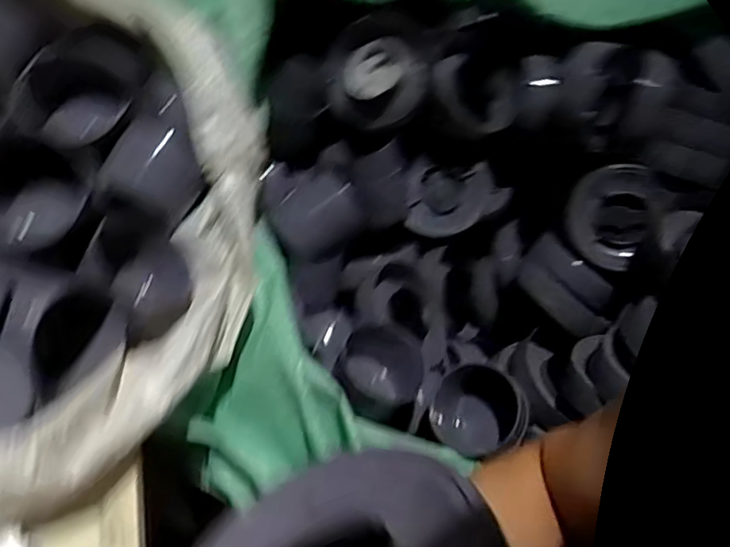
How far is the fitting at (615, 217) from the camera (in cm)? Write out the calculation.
Opposite edges: (642, 165), (590, 263)
Physical size: about 15.5 cm
Size in pixels = sqrt((642 - 590)^2 + (263 - 165)^2) = 111 px
Focal length: about 630 px
Distance from the camera = focal length * physical size / size in pixels = 630 * 15.5 / 111 = 88.0 cm
